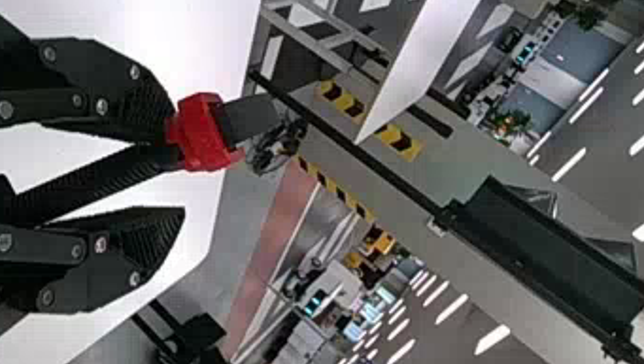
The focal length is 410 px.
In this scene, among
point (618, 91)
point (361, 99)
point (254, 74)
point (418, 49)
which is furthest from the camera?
point (618, 91)

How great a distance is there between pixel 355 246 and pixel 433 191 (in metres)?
8.424

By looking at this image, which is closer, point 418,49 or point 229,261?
point 418,49

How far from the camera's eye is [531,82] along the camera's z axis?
11.540m

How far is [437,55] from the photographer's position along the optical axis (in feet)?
4.905

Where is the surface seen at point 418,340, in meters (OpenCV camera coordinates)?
(1.886, 3.115, 8.100)

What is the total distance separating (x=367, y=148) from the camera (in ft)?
8.846

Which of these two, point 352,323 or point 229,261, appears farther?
point 352,323

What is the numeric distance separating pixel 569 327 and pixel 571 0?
433.64 inches

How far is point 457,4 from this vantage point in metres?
1.264

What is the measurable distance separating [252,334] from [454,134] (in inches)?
233.74

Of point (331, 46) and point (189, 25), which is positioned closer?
point (189, 25)

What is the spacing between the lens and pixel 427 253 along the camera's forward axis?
278.5 centimetres

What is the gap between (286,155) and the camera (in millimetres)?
2917

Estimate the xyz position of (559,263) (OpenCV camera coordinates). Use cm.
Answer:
(93.2, 31.8, 161.8)

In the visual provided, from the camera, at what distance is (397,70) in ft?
3.972

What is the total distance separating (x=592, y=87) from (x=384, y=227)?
35.316 feet

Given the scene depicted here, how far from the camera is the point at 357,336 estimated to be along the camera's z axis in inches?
457.62

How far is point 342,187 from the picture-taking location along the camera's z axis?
116.89 inches

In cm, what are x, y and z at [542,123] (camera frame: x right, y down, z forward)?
(628.4, -167.2, 1169.7)

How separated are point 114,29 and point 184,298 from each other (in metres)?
3.622

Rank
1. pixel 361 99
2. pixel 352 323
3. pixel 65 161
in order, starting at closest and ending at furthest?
1. pixel 65 161
2. pixel 361 99
3. pixel 352 323

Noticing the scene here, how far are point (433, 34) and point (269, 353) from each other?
1027.3 cm
